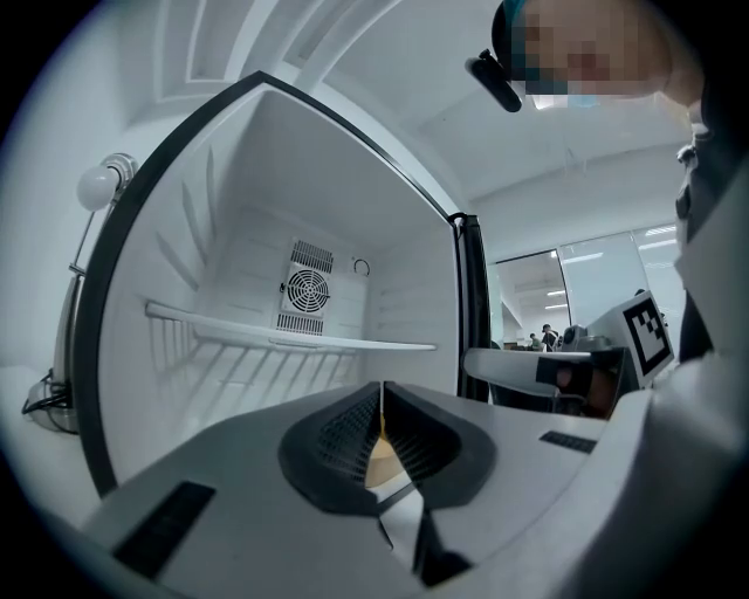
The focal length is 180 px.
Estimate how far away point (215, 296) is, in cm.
21.7
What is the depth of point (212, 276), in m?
0.214
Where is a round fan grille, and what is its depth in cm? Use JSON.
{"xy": [308, 288], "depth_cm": 32.6}
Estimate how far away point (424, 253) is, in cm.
36.2
